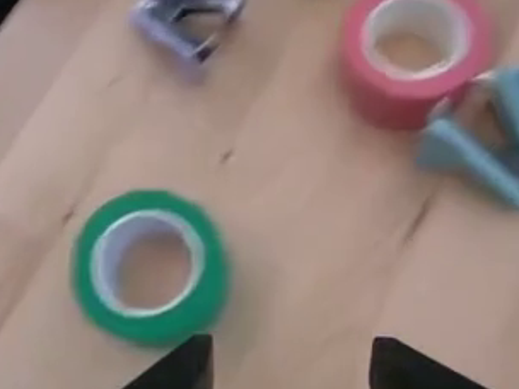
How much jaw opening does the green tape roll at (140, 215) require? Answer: ~6.0 centimeters
